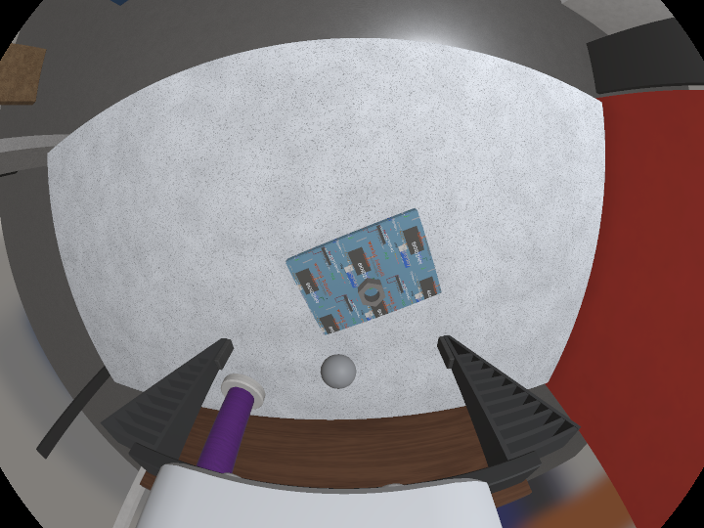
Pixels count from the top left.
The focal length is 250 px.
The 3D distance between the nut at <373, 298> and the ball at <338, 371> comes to 4.8 inches.
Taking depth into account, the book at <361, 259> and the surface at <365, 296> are 2.0 inches apart.
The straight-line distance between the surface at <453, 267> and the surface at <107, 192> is 23.9 inches.
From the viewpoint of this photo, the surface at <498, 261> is 13.7 inches away.
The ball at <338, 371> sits 13.8 inches from the camera.
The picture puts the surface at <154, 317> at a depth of 14.7 inches.
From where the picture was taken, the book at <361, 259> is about 12.9 inches away.
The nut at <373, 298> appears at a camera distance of 13.3 inches.
